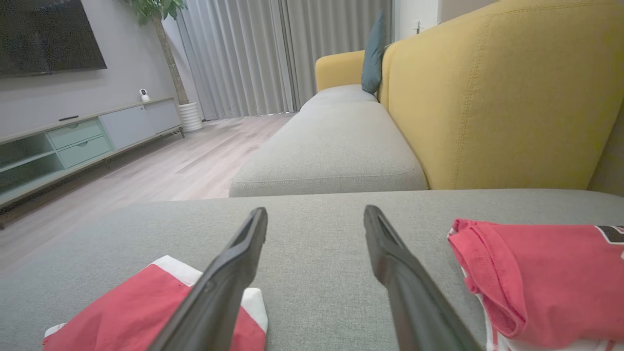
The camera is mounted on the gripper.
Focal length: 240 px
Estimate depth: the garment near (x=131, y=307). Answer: 20.7 cm
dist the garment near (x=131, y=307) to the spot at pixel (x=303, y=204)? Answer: 28.8 cm
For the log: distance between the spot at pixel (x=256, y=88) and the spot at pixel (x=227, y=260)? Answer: 405.8 cm
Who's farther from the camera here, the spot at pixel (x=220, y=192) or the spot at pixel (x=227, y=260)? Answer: the spot at pixel (x=220, y=192)
